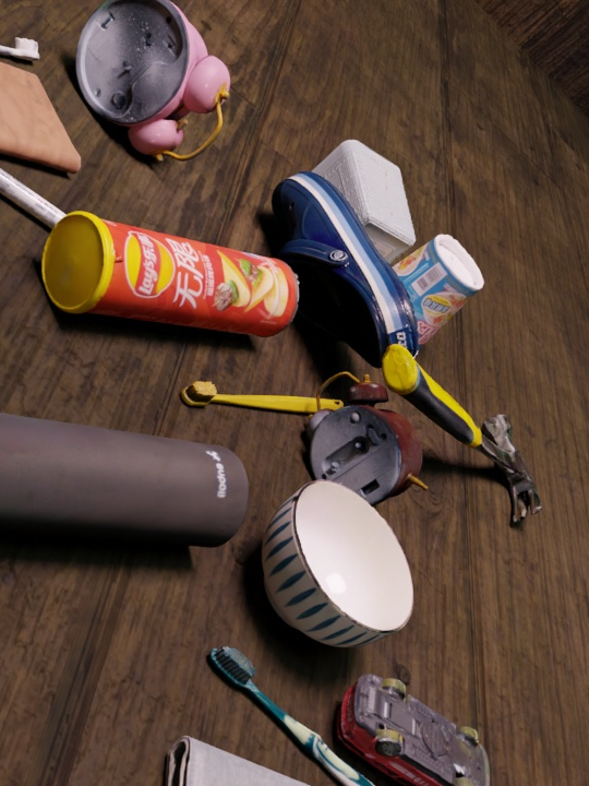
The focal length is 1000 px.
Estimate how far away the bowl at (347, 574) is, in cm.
69.7
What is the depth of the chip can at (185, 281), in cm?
78.0
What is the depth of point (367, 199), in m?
1.035
